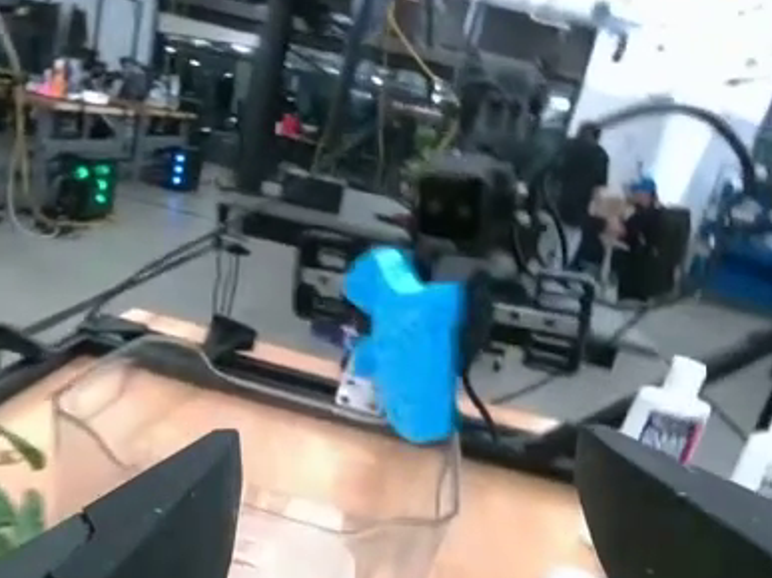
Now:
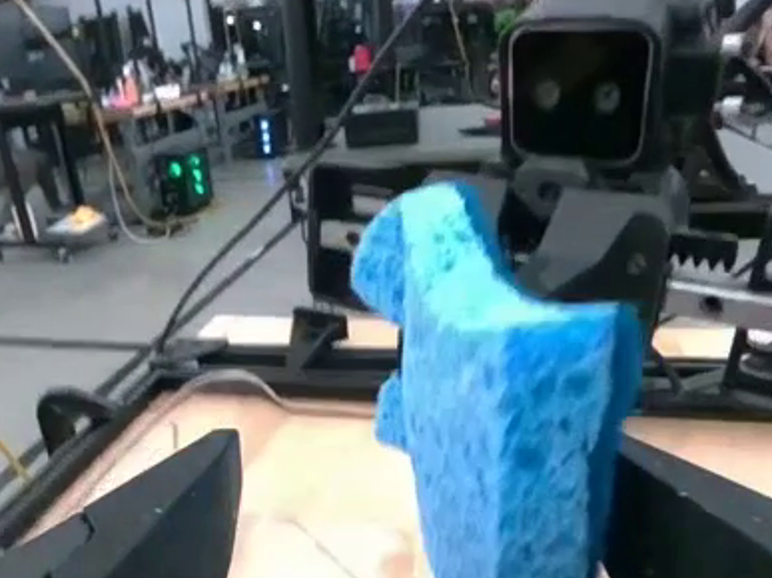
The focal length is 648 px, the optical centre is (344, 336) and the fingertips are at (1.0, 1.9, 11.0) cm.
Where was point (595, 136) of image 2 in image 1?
[457, 228]
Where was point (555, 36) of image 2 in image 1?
[440, 180]
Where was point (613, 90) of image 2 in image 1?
[466, 207]
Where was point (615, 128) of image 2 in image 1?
[467, 225]
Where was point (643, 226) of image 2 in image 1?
[479, 274]
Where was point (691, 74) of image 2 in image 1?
[502, 202]
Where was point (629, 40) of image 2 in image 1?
[474, 184]
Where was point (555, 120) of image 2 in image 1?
[437, 219]
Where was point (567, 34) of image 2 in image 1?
[446, 179]
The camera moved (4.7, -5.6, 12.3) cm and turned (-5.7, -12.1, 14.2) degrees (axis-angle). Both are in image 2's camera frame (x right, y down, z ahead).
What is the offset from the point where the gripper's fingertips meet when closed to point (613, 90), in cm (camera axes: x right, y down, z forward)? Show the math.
Same point in image 1: (466, 207)
Lens distortion: too large to triangulate
Estimated depth ~ 19.3 cm
Right of the camera = (x - centre x) * depth / focal length = (613 - 344) * 19.3 / 648 = 8.0 cm
Down from the camera = (y - centre y) * depth / focal length = (90 - 336) * 19.3 / 648 = -7.3 cm
Offset = (right, down, depth) - fingertips = (8.0, -7.3, 19.3) - (1.0, 1.9, 11.0) = (7.0, -9.2, 8.3) cm
Is that point where the fingertips would close? no
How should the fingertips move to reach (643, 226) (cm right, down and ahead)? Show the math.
Same point in image 1: (479, 274)
Lens distortion: small
Corrected for the turn = (479, 274) rotated by (5.7, 12.1, -14.2) degrees = (603, 150)
Disparity in y = 150 - 226 = -76 px
Pixels from centre = 150 - 336 = -186 px
Depth = (focal length * move down - pixels from centre * move ahead) / disparity = (648 * (-5.6) - (-186) * 12.3) / (-76) = (-3628.8 - (-2287.8)) / (-76) = -1341 / (-76) = 17.6 cm
Right of the camera = (x - centre x) * depth / focal length = (643 - 344) * 17.6 / 648 = 8.1 cm
Down from the camera = (y - centre y) * depth / focal length = (226 - 336) * 17.6 / 648 = -3.0 cm
Offset = (right, down, depth) - fingertips = (8.1, -3.0, 17.6) - (1.0, 1.9, 11.0) = (7.1, -4.9, 6.6) cm
Is that point where the fingertips would close? no
